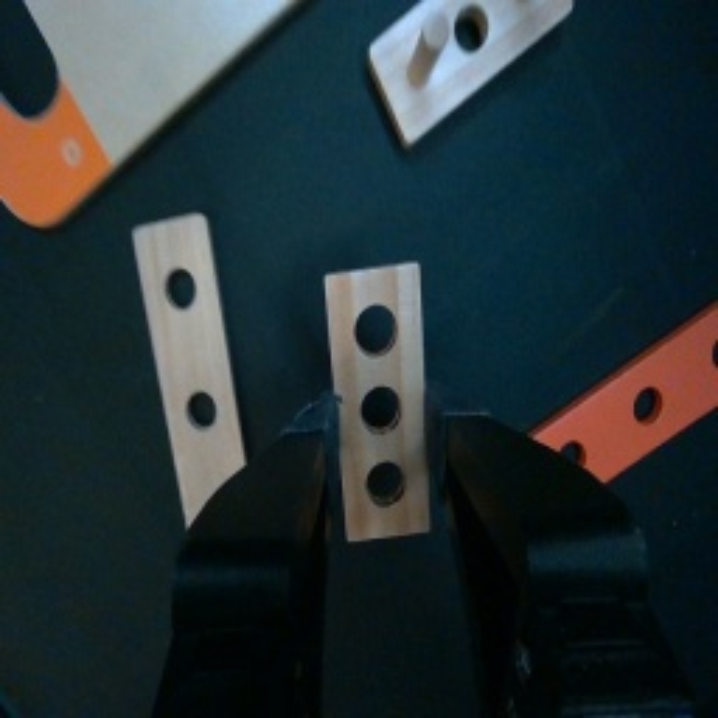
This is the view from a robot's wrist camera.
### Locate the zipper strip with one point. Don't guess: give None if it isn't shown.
None

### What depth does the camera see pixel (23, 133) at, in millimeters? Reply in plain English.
The camera is separated from pixel (23, 133) by 163 millimetres.

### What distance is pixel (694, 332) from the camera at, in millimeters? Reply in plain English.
From the viewpoint of this photo, pixel (694, 332) is 180 millimetres away.

